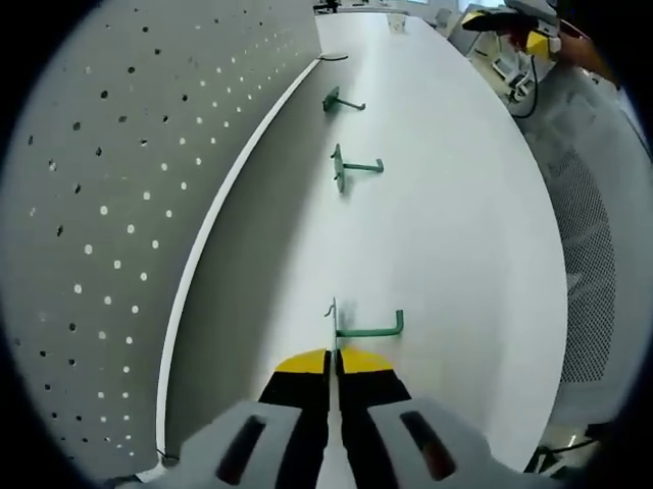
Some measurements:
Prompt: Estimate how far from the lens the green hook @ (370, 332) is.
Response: Depth: 0.127 metres.

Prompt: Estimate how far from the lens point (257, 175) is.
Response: Depth: 0.195 metres.

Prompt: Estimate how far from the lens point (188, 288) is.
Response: Depth: 0.158 metres.

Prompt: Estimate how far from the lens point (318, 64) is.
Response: Depth: 0.303 metres.

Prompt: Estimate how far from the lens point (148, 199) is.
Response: Depth: 0.108 metres.

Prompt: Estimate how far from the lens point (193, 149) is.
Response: Depth: 0.137 metres.

